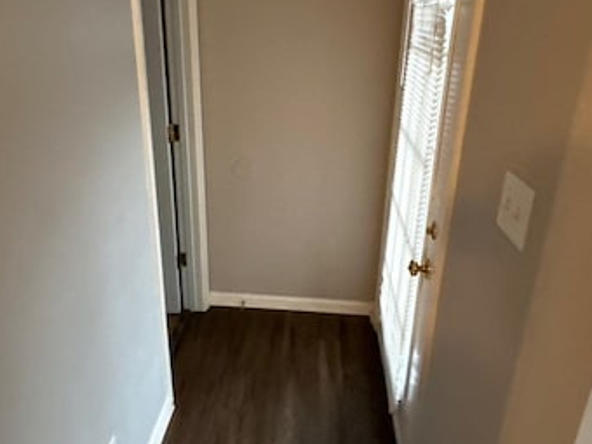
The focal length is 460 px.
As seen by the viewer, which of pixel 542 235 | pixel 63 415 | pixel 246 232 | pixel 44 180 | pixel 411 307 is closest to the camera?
pixel 542 235

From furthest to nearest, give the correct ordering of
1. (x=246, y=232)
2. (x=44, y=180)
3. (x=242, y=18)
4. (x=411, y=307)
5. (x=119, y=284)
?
1. (x=246, y=232)
2. (x=242, y=18)
3. (x=411, y=307)
4. (x=119, y=284)
5. (x=44, y=180)

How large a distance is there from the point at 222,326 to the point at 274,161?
38.6 inches

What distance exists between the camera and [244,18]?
2109 millimetres

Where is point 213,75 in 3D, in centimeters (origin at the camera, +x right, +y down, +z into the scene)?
(-43, -75, 224)

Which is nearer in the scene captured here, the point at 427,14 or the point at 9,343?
the point at 9,343

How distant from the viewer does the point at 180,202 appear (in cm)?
247

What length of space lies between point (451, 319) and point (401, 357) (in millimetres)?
727

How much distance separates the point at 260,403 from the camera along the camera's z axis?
221 cm

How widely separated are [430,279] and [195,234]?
1480 millimetres

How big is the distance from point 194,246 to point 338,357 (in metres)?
0.96

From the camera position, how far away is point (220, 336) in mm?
2588

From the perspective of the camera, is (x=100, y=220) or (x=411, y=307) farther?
(x=411, y=307)

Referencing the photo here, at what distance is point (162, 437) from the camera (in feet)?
6.57

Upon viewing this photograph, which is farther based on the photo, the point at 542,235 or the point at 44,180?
the point at 44,180

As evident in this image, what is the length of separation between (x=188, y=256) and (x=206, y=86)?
0.96 meters

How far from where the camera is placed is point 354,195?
2.48 metres

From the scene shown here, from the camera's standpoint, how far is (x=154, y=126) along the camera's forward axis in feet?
7.33

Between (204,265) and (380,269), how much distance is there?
99cm

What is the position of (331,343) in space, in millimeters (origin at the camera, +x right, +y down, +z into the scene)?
(178, 623, 2572)

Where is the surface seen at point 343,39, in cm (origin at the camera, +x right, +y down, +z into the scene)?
(23, -89, 213)

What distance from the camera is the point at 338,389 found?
231cm

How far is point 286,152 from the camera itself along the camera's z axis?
7.88ft
